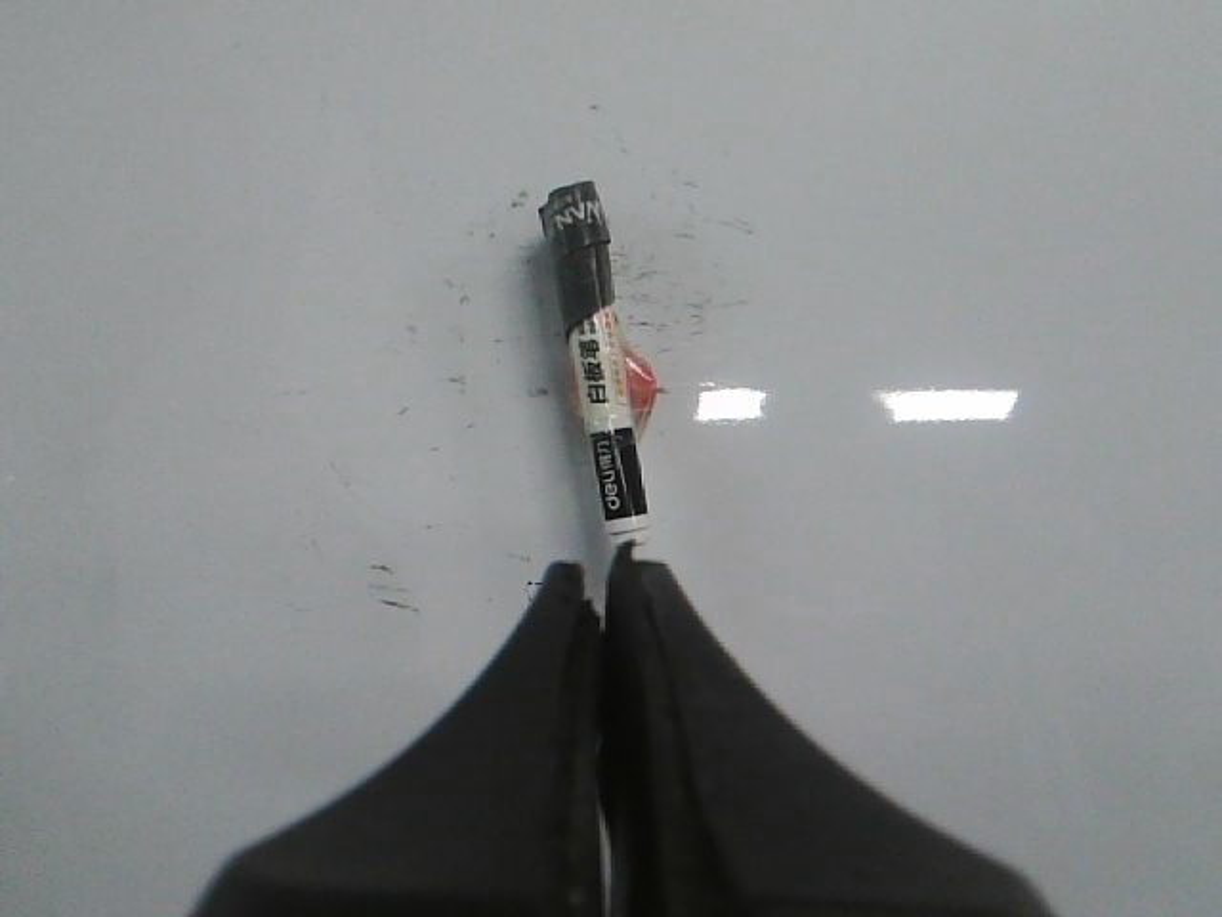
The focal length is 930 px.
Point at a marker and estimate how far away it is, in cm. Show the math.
Position in the image: (575, 220)
Endpoints: (566, 185), (640, 540)
Span in pixels = sqrt((640 - 566)**2 + (540 - 185)**2) = 363 px
Physical span ~ 11.2 cm
Depth = focal length * physical span / span in pixels = 930 * 11.2 / 363 = 28.7 cm
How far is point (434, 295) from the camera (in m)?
0.324
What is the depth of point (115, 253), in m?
0.330
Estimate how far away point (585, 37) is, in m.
0.328
